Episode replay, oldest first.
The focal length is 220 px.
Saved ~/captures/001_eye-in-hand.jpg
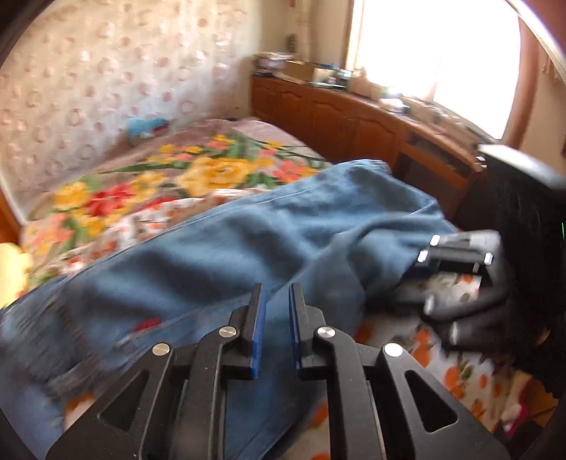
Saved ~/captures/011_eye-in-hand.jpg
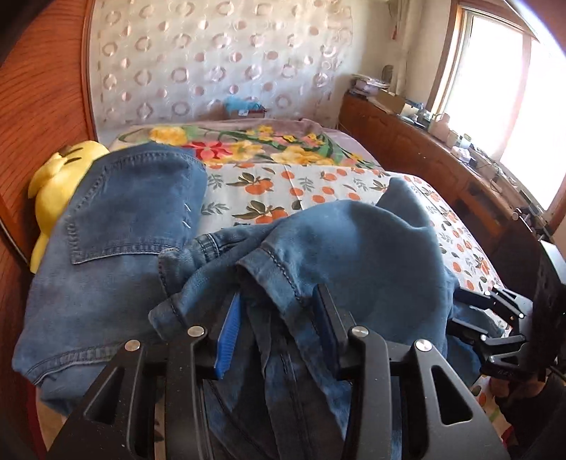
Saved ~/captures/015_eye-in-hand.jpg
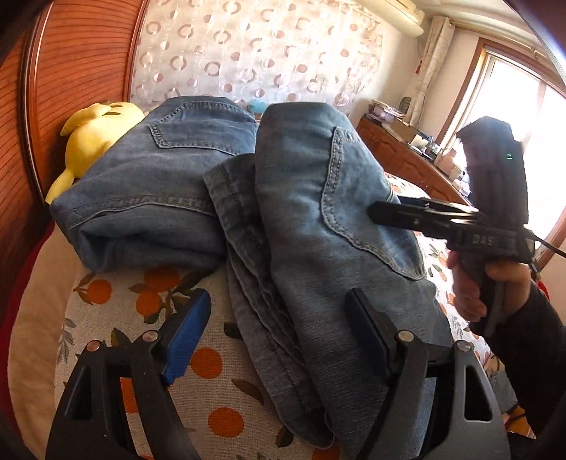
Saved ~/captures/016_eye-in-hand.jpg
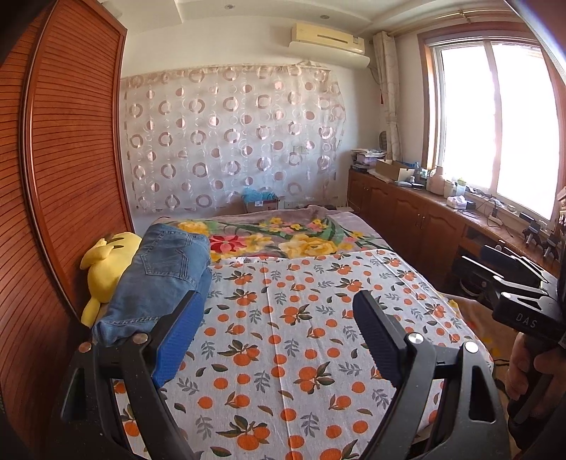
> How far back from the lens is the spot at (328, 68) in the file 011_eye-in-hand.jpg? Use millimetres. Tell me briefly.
The camera is 1458 millimetres from the spot at (328, 68) in the file 011_eye-in-hand.jpg.
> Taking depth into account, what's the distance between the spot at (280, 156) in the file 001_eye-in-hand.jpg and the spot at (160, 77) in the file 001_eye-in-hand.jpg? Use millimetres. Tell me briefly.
Approximately 1223 millimetres.
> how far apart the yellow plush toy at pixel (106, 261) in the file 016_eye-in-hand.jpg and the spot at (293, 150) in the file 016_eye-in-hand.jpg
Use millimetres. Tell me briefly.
They're about 1807 millimetres apart.
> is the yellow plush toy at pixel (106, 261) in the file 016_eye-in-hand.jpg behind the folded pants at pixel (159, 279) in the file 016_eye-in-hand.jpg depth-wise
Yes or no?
Yes.
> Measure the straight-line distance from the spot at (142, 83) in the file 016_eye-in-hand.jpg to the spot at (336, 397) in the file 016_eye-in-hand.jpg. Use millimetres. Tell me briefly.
About 2328 millimetres, straight-line.
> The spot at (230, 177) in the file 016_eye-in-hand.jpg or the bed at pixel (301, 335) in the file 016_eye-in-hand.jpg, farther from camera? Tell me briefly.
The spot at (230, 177) in the file 016_eye-in-hand.jpg is farther.
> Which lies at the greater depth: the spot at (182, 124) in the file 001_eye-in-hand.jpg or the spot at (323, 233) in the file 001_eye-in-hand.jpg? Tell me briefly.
Looks like the spot at (182, 124) in the file 001_eye-in-hand.jpg.
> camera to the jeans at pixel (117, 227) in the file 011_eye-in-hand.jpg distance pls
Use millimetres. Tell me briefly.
It's about 136 millimetres away.
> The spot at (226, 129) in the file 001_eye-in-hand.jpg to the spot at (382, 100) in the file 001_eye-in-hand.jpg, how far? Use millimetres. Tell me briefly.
I get 924 millimetres.
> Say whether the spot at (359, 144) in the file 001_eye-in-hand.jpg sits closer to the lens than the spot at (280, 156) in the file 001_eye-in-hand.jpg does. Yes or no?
No.
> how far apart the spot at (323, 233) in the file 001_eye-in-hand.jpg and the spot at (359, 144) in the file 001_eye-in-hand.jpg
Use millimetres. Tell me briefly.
My estimate is 1209 millimetres.
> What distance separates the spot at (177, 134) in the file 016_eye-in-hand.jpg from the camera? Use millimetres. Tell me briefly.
Its depth is about 1629 millimetres.
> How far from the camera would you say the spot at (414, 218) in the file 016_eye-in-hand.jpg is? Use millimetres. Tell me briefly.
1382 millimetres or so.
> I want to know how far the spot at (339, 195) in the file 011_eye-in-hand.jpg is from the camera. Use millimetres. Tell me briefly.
Roughly 302 millimetres.
